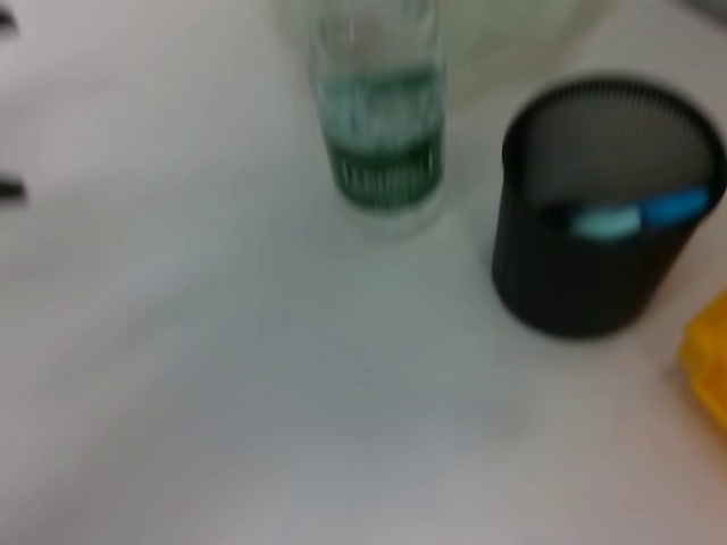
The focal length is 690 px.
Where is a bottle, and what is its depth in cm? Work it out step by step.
Pixel: (381, 126)
Opposite edges: (318, 109), (444, 109)
Apparent span = 444 − 318 = 126 px
Real span ≈ 5.7 cm
Distance = focal length × real span / apparent span = 690 × 5.7 / 126 = 31.2 cm
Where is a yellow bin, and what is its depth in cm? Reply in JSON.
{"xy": [710, 353], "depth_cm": 27.0}
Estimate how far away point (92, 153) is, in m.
0.420
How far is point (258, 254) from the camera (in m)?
0.374
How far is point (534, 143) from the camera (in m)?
0.300
